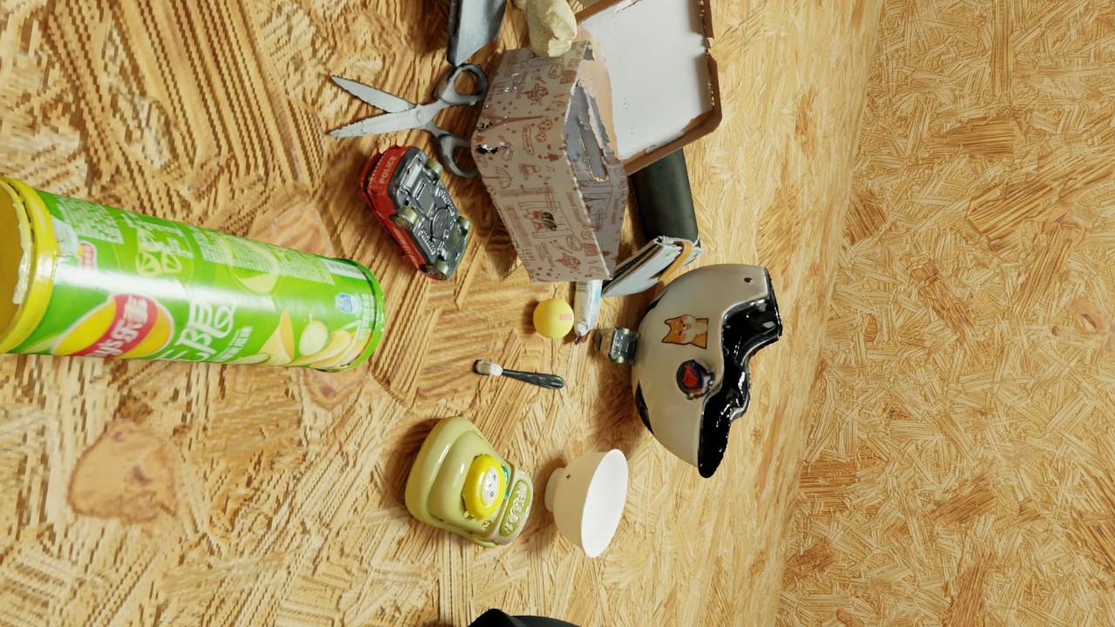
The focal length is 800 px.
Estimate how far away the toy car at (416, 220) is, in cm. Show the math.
Edge pixels: (385, 150), (449, 278)
Physical size parallel to the image plane ≈ 10.2 cm
Size in the image = sqrt((449 - 385)^2 + (278 - 150)^2) = 143 px
Distance = focal length * physical size / size in the image = 800 * 10.2 / 143 = 57.1 cm
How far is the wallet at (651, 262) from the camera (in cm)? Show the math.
Edge pixels: (603, 296), (691, 241)
Physical size parallel to the image plane ≈ 12.1 cm
Size in the image = sqrt((691 - 603)^2 + (296 - 241)^2) = 104 px
Distance = focal length * physical size / size in the image = 800 * 12.1 / 104 = 93.1 cm
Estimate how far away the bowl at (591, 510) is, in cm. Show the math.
Edge pixels: (592, 452), (591, 557)
Physical size parallel to the image plane ≈ 11.6 cm
Size in the image = sqrt((592 - 591)^2 + (557 - 452)^2) = 105 px
Distance = focal length * physical size / size in the image = 800 * 11.6 / 105 = 88.4 cm
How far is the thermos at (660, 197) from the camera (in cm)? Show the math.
Edge pixels: (680, 147), (698, 246)
Physical size parallel to the image plane ≈ 11.9 cm
Size in the image = sqrt((698 - 680)^2 + (246 - 147)^2) = 101 px
Distance = focal length * physical size / size in the image = 800 * 11.9 / 101 = 94.3 cm
